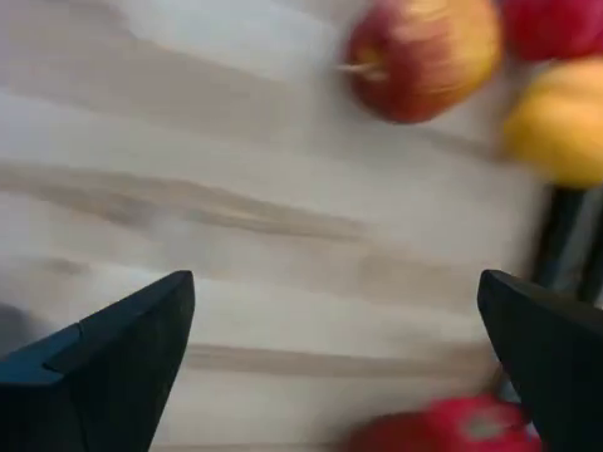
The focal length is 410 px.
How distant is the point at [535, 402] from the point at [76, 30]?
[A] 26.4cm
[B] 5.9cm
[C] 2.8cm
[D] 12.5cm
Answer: A
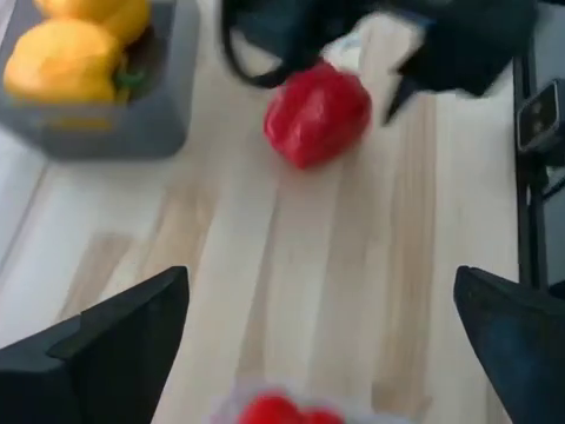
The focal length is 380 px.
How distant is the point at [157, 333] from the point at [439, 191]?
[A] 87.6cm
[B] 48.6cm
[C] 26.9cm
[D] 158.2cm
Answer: C
